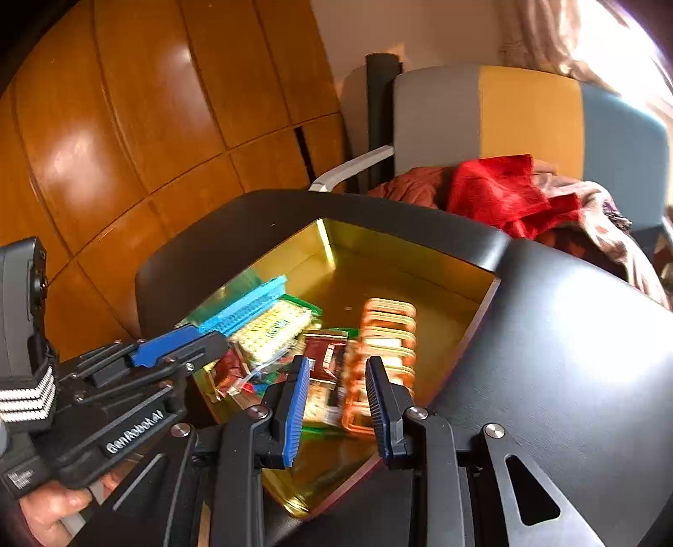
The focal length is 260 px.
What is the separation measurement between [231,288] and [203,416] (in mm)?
168

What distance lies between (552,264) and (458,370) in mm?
242

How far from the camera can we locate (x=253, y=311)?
0.269 meters

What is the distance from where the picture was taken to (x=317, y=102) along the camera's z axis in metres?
1.110

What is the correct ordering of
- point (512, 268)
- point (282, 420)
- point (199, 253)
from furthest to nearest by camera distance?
point (199, 253), point (512, 268), point (282, 420)

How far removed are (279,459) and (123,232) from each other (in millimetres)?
1044

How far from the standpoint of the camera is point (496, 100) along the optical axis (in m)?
0.542

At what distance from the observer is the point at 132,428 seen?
0.068 m

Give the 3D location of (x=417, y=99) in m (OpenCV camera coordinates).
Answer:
(0.316, -0.752, 0.747)

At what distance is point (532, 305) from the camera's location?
24.7 cm

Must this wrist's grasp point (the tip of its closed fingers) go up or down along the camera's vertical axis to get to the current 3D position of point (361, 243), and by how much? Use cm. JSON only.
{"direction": "up", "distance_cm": 10.9}

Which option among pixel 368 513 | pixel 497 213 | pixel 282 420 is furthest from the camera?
pixel 497 213

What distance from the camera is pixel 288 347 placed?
0.259 meters

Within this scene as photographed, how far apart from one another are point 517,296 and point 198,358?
1.096 ft

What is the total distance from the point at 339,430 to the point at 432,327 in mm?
143

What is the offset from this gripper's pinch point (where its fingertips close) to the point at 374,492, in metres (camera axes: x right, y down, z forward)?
(0.030, 0.118, 0.030)

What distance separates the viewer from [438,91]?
0.672 m

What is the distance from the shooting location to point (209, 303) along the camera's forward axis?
0.306 metres

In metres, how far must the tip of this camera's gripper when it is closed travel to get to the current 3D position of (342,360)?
0.084

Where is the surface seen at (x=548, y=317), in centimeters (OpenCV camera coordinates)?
(25.2, 2.6, 22.8)

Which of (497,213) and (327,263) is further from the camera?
(497,213)

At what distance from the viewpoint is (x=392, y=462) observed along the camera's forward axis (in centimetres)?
6.6

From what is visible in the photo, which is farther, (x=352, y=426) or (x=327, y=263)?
(x=327, y=263)

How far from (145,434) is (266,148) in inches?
48.46

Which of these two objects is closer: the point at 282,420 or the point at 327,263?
the point at 282,420

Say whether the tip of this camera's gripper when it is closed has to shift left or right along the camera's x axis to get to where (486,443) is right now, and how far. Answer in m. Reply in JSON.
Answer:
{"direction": "right", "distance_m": 0.044}

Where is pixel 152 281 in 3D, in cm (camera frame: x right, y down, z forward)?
(-46.9, -3.6, 54.5)
